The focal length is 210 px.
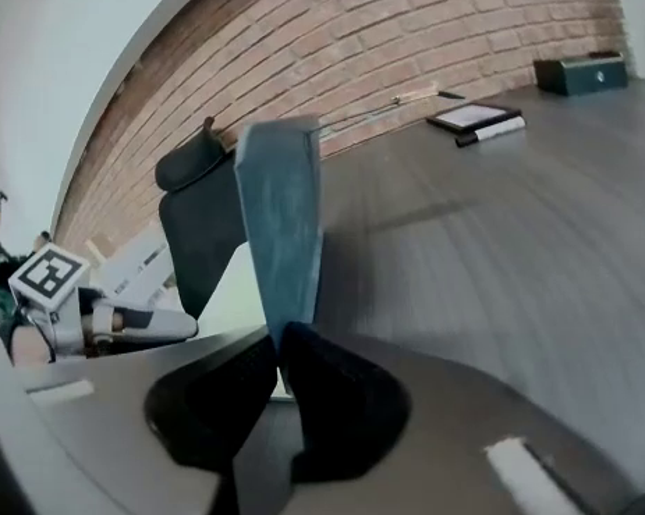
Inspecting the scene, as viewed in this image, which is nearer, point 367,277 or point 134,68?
point 367,277

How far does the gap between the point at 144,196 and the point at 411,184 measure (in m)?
1.197

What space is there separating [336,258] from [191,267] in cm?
62.2

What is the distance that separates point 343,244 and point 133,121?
1035 mm

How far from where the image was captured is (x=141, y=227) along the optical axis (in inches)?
38.59

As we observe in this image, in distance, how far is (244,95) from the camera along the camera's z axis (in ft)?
1.664

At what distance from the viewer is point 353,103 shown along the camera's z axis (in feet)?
1.671

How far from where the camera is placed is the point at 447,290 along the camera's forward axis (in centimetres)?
16.0

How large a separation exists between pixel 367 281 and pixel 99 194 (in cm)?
164.6

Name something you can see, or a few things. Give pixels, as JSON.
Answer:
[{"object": "blue-grey cover", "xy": [280, 223]}]

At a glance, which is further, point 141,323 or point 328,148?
point 328,148

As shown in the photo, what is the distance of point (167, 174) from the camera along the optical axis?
57.5 centimetres

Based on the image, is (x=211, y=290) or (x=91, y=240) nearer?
(x=211, y=290)

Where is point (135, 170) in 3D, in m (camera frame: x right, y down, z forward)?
(-0.903, -0.403, 0.723)

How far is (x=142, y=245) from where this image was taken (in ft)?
2.184

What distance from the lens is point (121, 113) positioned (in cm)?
52.8

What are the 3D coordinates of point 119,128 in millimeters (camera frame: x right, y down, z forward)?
(-922, -569, 575)

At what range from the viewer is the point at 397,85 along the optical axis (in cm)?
46.2
